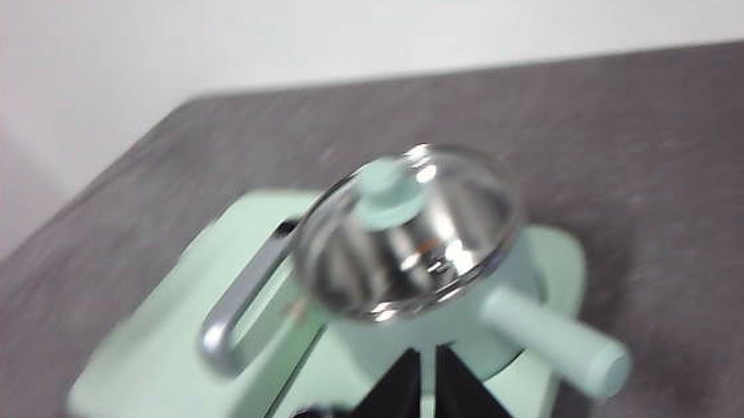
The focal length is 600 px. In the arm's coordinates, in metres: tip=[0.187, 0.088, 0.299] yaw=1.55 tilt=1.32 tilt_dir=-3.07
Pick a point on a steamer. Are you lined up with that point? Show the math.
Steamer: pixel (520, 292)
Spot straight below the gripper: below the picture
Error right in the picture ≈ 0.003 m
Error up in the picture ≈ 0.190 m
Picture right, in the arm's axes = (cos(yaw), sin(yaw)) = (cos(1.55), sin(1.55)) = (0.021, 1.000)
Picture up, in the arm's axes = (-sin(yaw), cos(yaw)) = (-1.000, 0.021)
Move = error right × picture right + error up × picture up = 0.003 × (0.021, 1.000) + 0.190 × (-1.000, 0.021) = (-0.190, 0.007) m
Goal = tip + move = (0.187, 0.088) + (-0.190, 0.007) = (-0.003, 0.095) m
Distance to move = √((-0.190)² + 0.007²) = 0.190 m
Lined up (within 0.02 m)? 0.190 ≥ 0.02, so no
